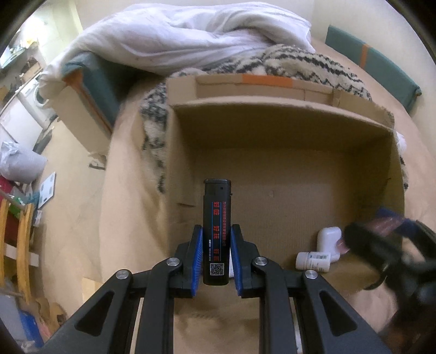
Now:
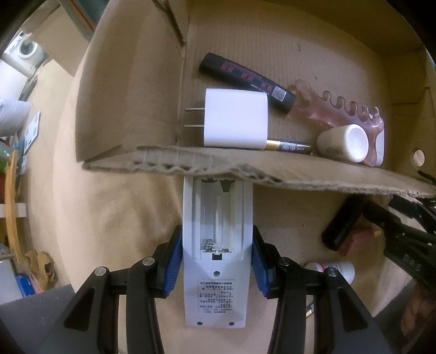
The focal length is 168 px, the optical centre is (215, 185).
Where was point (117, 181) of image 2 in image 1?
hidden
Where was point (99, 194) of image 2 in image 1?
hidden
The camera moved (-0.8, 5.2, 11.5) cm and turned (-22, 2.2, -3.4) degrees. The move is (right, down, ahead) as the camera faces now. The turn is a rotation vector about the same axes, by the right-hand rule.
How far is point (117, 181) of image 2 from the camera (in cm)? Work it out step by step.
Match in image 1: hidden, so can't triangulate
Estimated depth ≈ 11.3 cm
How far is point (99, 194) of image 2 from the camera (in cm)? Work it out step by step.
Match in image 1: hidden, so can't triangulate
Estimated depth ≈ 11.2 cm
